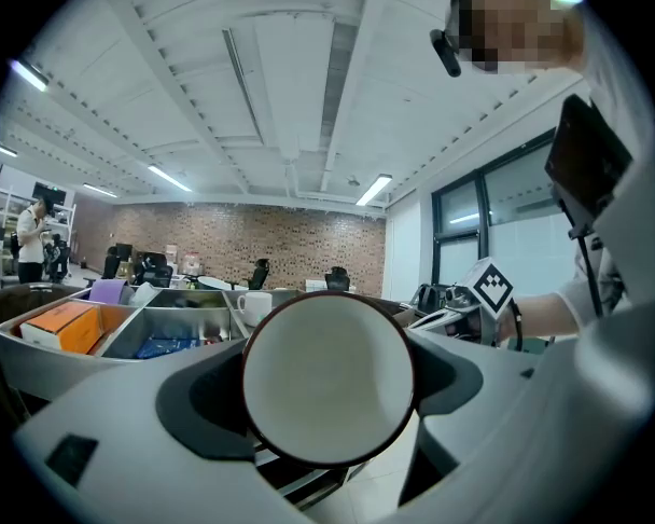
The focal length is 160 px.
The cup @ column 328, row 372 — depth, in centimeters?
=> 9cm
What's the length of the vector from the cup @ column 328, row 372 to the spot at pixel column 302, row 279, in centimeters?
=> 369cm
Report the depth value at the spot at pixel column 247, row 132. In centimeters, please.
=> 174cm
Which is closer to where the photo was taken from, the spot at pixel column 302, row 279 or the spot at pixel column 454, row 132?
=> the spot at pixel column 454, row 132
